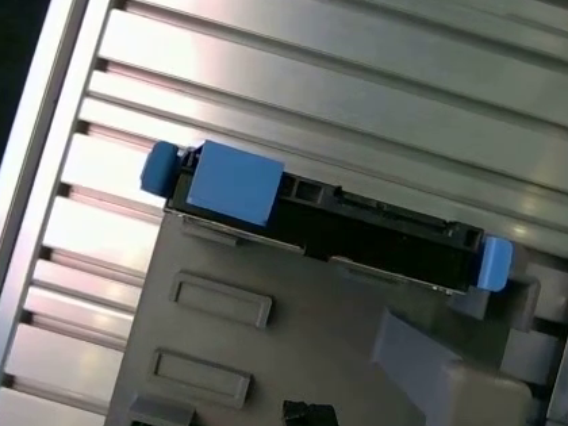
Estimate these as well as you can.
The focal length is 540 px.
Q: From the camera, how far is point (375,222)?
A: 6.6 in.
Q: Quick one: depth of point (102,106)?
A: 12.7 in.
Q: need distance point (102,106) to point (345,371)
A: 8.5 in.
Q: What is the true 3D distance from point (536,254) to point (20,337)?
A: 12.4 in.
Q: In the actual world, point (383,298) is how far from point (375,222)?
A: 6.2 in.
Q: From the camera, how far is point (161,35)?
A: 12.8 in.
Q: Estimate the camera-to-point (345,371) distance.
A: 12.3 in.
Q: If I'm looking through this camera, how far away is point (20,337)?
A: 12.4 in.
